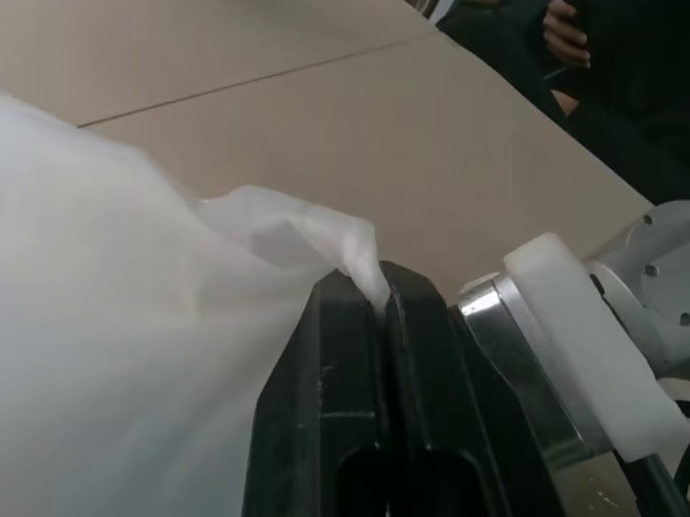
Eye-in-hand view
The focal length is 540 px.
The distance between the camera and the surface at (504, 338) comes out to 124 millimeters.
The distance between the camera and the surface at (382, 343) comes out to 73 millimeters.
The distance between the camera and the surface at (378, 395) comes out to 63 millimeters.
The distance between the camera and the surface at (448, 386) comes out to 64 millimeters.
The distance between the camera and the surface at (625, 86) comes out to 905 millimeters.
